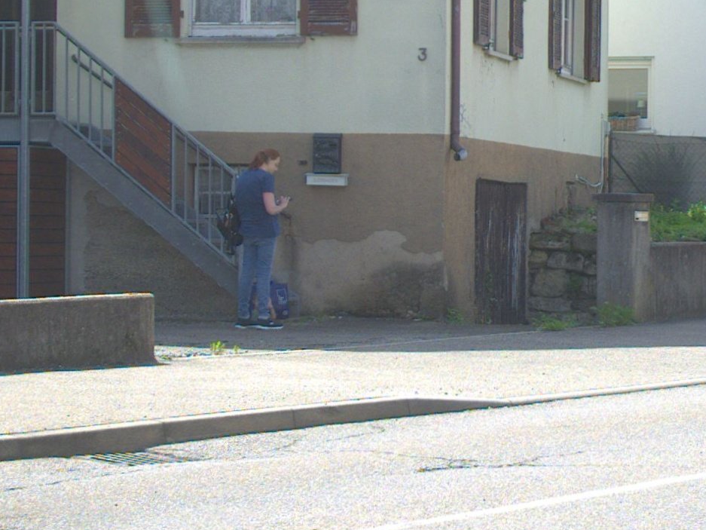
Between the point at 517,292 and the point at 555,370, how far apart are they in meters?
7.42

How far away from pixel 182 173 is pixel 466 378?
21.3 feet

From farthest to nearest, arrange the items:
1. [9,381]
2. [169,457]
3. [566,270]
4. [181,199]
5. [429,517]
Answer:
[566,270]
[181,199]
[9,381]
[169,457]
[429,517]

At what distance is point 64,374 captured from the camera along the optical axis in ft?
55.7

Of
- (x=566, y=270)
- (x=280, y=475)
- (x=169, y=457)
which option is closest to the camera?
(x=280, y=475)

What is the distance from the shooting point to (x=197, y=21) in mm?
24978

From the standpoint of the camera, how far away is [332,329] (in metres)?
23.2

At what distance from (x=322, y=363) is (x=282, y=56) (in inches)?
266

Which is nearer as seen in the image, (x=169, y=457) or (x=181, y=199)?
(x=169, y=457)

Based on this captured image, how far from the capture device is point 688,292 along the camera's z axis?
24.1 metres

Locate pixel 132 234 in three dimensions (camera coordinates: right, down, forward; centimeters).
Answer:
(-214, -29, 2519)

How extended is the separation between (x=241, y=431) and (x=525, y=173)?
12.7 metres

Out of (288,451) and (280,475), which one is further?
(288,451)

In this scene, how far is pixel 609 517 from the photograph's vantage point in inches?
425

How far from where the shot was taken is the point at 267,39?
2485 cm

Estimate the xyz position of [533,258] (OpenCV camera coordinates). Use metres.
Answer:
(1.90, -0.06, 27.10)

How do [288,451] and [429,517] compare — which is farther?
[288,451]

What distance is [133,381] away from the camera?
16.5 metres

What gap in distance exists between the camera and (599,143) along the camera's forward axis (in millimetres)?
31018

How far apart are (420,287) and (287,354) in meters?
5.36

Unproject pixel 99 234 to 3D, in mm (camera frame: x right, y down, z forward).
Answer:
(-2473, -295, 25284)

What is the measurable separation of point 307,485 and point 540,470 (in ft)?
4.22

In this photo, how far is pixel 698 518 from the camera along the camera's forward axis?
1079 centimetres
